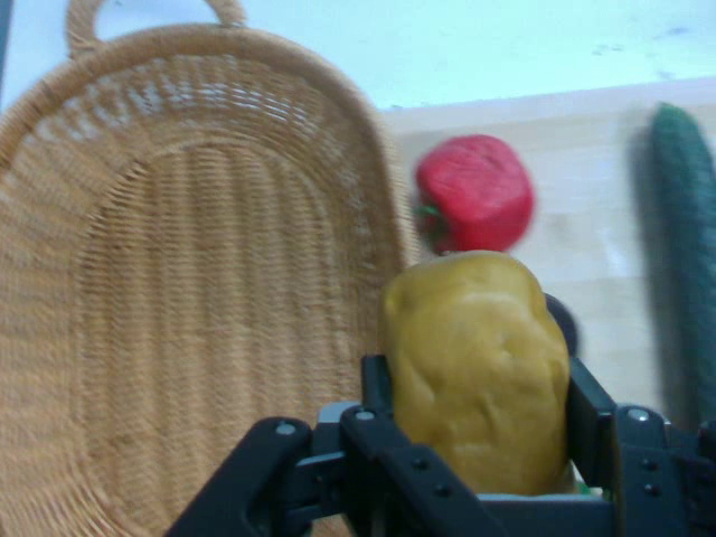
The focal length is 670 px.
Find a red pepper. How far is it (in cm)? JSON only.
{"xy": [476, 194], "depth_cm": 39.5}
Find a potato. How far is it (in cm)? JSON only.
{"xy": [476, 363], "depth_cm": 15.7}
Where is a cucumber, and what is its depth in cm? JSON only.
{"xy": [685, 247], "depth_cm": 41.4}
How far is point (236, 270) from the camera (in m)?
0.45
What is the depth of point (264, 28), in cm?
51.2
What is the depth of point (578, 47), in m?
0.49
